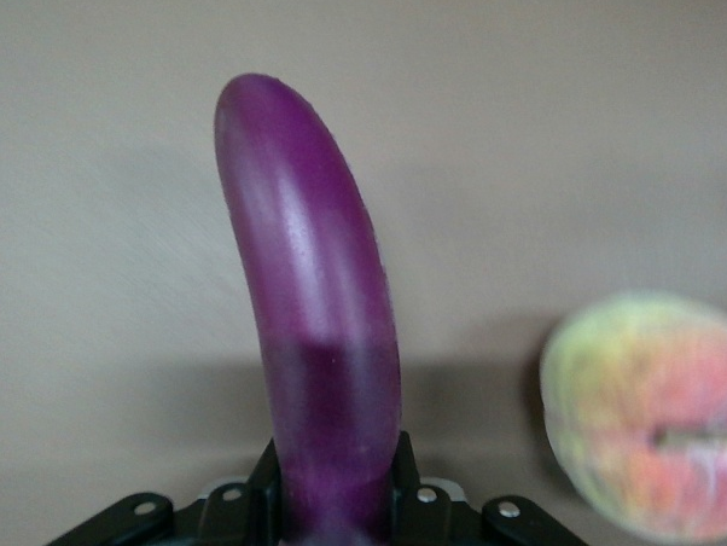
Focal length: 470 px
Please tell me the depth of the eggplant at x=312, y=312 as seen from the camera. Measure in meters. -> Around 0.101 m.
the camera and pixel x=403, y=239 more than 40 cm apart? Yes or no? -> No.
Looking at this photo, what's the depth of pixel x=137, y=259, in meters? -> Around 0.184 m.
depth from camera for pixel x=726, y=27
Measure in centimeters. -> Around 23.0 cm.
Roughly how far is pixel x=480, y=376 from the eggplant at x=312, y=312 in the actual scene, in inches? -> Around 4.6 in.
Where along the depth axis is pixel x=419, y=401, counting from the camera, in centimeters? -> Around 19.1 cm.
